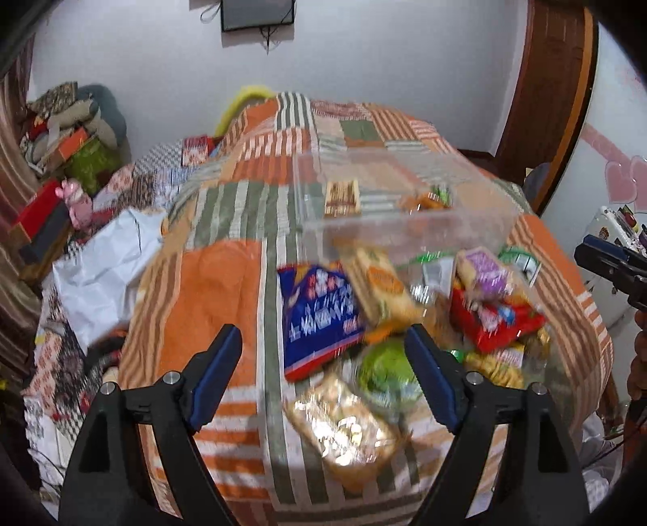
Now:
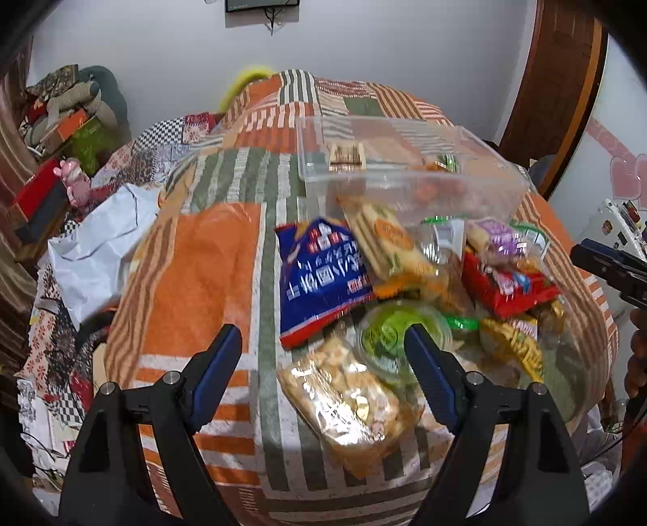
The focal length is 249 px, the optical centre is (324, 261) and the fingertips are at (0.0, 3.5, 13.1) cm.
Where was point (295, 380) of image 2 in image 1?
[298, 412]
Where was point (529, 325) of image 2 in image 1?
[515, 353]
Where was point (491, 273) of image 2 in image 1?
[476, 310]
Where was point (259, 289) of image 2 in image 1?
[263, 327]
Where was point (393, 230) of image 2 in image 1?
[384, 276]
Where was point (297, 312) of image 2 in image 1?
[299, 351]
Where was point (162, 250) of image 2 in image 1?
[169, 284]
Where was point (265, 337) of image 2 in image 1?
[270, 371]
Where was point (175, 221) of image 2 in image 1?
[180, 256]
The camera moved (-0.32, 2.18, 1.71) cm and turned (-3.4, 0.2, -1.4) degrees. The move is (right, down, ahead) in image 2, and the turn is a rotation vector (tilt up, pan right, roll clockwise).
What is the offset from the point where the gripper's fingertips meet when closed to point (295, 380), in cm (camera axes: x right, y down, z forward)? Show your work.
Same point in image 1: (298, 412)
Lens distortion: too large to triangulate
Depth by eye ≈ 12.4 cm
Right of the camera ≈ -1.6 cm
Down from the camera ≈ 6.5 cm
Offset = (right, down, depth) - fingertips = (-1.6, 6.5, 12.4) - (0.0, 3.5, 13.1) = (-1.6, 3.0, -0.7) cm
Would closing now pinch that exact spot? no
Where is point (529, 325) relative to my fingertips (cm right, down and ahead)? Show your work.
Same point in image 1: (515, 353)
Lens distortion: too large to triangulate
Depth by eye ≈ 13.7 cm
Right of the camera ≈ 15.7 cm
Down from the camera ≈ 4.9 cm
Offset = (right, down, depth) - fingertips = (15.7, 4.9, 13.7) - (0.0, 3.5, 13.1) = (15.7, 1.4, 0.6) cm
Would closing now pinch that exact spot? no
